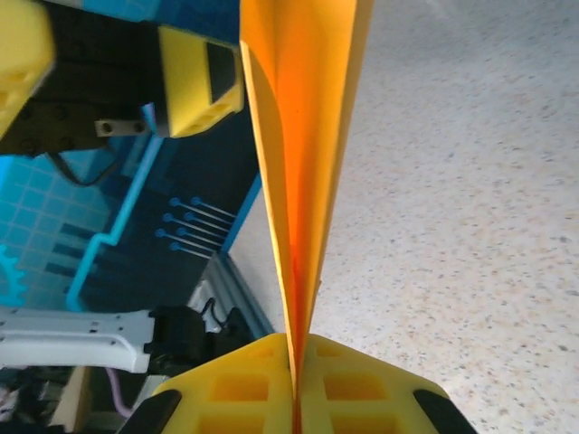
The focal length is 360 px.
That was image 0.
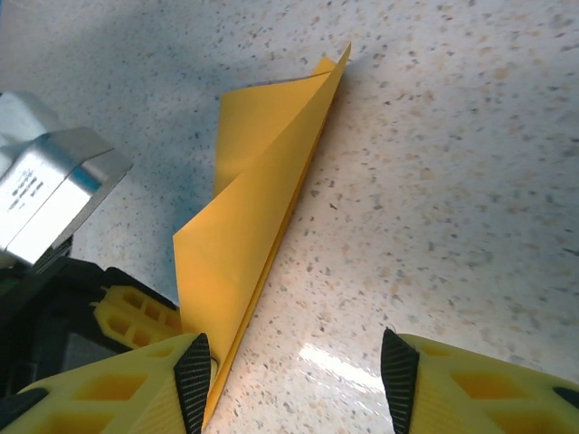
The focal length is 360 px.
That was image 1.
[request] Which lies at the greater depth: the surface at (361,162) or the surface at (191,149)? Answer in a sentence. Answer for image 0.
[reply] When the surface at (361,162) and the surface at (191,149) are compared by camera distance, the farther is the surface at (191,149).
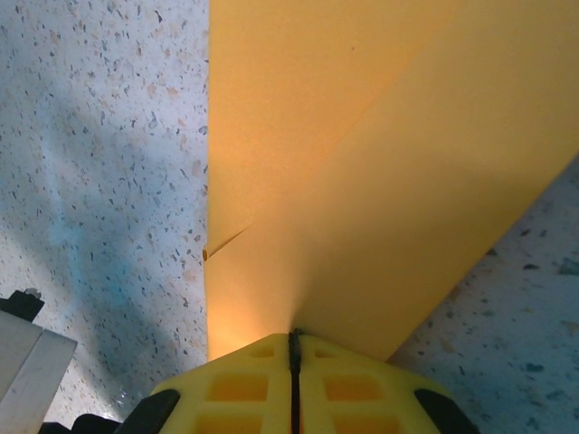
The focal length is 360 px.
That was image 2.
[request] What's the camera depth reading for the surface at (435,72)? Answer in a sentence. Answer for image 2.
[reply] The surface at (435,72) is at a depth of 58 mm.
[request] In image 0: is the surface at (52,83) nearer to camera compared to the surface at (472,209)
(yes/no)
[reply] Yes
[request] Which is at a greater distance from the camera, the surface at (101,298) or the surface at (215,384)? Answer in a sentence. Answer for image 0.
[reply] Between the surface at (101,298) and the surface at (215,384), the more distant from the lens is the surface at (101,298).
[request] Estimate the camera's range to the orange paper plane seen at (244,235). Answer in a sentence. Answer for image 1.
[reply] The range from the camera to the orange paper plane seen at (244,235) is 143 mm.
